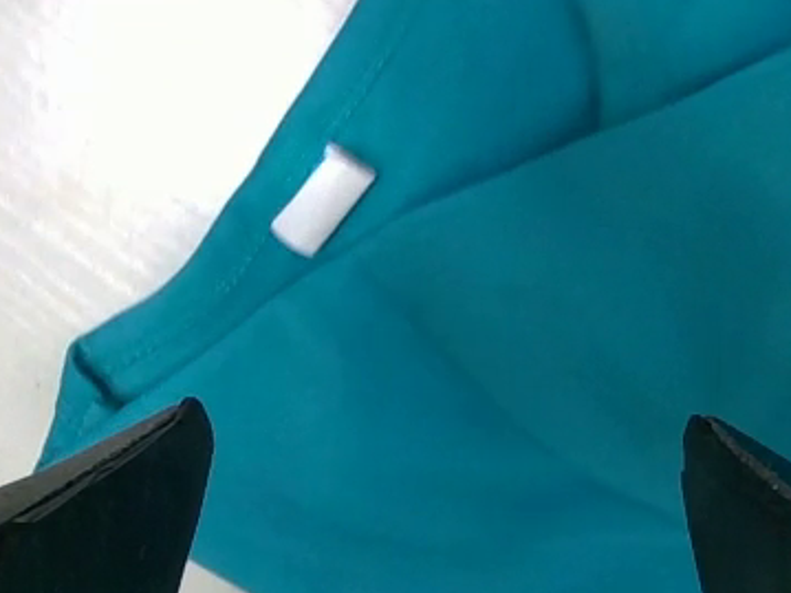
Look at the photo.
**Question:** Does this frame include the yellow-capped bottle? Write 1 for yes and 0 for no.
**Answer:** 0

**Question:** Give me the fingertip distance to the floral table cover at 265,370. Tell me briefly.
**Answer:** I can't find the floral table cover in this picture.

